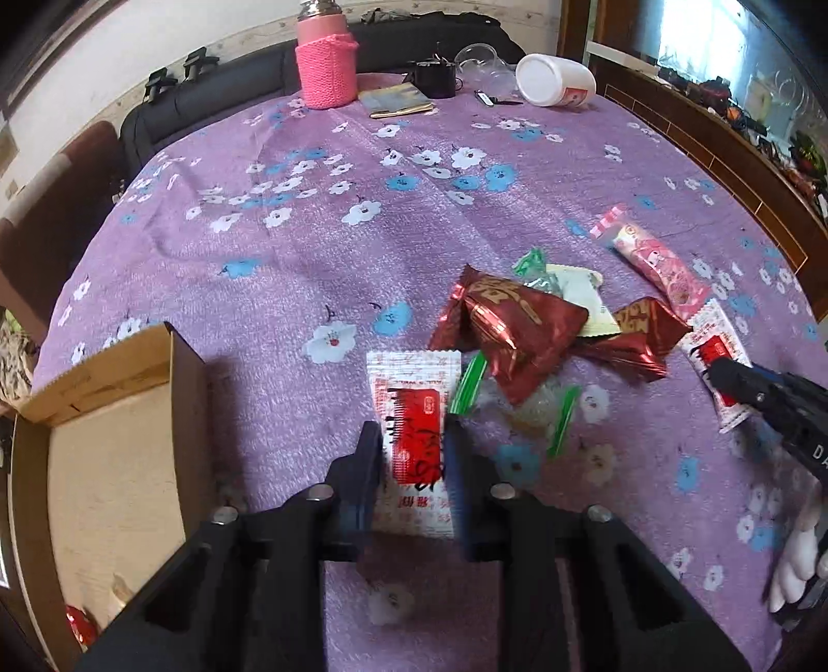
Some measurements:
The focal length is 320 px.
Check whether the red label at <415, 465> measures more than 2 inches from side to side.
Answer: no
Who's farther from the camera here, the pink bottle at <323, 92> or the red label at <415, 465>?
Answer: the pink bottle
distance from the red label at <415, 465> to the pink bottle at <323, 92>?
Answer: roughly 451 millimeters
